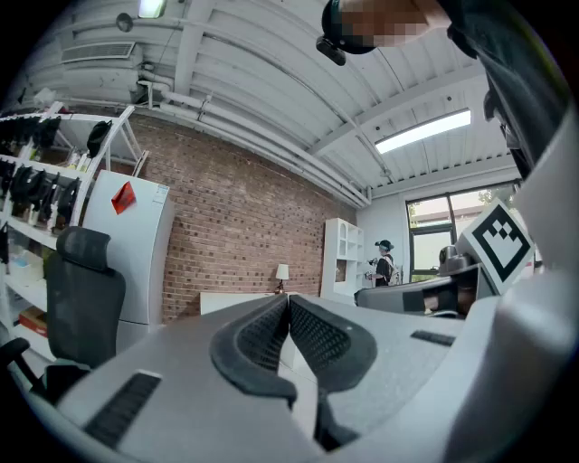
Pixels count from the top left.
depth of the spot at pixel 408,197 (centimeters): 239.4
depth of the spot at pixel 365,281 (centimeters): 248.6
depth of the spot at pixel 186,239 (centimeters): 115.9
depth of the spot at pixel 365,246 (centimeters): 291.2
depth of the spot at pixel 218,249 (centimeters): 134.0
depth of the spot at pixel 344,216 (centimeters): 290.3
